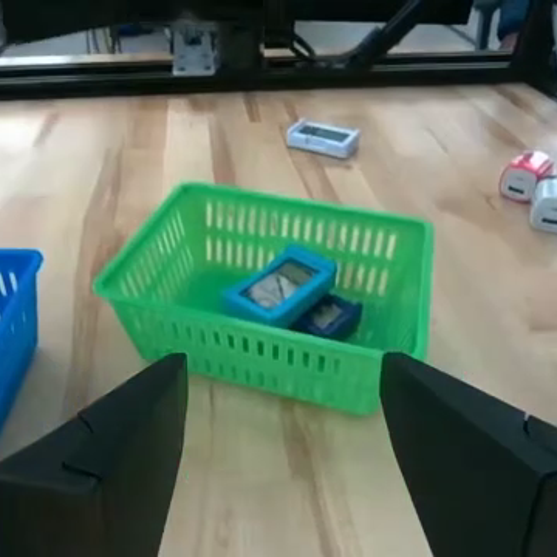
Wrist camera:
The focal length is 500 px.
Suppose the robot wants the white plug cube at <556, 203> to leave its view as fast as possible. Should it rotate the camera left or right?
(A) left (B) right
A
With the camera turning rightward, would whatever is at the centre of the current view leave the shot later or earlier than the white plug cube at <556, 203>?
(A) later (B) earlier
B
